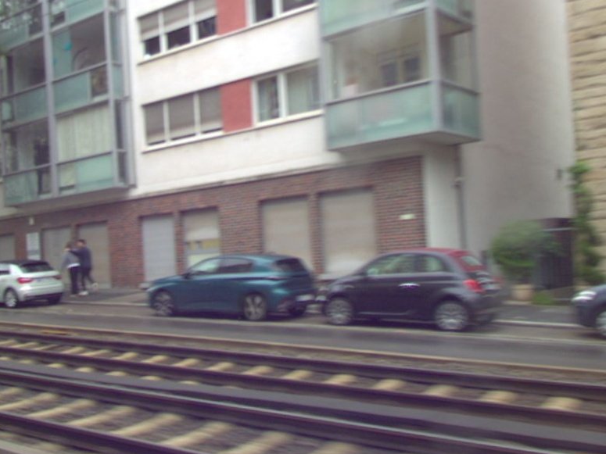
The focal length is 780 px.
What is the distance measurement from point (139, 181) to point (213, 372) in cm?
1545

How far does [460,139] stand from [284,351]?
10.4 meters

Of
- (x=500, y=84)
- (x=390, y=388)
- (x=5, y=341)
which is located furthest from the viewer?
(x=500, y=84)

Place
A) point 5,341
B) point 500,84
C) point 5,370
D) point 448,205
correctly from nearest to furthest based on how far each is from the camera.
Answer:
point 5,370 → point 5,341 → point 448,205 → point 500,84

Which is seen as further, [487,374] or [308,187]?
[308,187]

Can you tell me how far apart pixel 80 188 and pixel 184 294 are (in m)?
9.98

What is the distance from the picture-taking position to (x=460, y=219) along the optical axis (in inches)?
853

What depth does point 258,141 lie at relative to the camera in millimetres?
22551

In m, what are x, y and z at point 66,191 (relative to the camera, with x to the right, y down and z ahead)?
(-8.16, -1.22, 26.22)

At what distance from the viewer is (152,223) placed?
25195mm

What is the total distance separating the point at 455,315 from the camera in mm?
14437

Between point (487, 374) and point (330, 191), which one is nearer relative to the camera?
point (487, 374)

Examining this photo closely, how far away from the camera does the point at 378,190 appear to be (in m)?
20.4

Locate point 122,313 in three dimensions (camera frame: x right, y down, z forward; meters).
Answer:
(-4.91, 2.28, 20.70)

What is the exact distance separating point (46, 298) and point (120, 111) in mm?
6803

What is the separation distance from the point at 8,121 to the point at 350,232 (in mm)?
15121

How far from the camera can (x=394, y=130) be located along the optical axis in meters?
19.5

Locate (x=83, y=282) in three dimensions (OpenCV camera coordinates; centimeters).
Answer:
(-711, 175, 2454)

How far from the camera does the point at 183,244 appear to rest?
2433 centimetres

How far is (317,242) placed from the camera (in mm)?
21480

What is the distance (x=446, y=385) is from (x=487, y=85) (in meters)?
16.4

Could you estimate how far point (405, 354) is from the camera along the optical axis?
11958 millimetres

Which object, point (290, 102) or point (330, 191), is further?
point (290, 102)
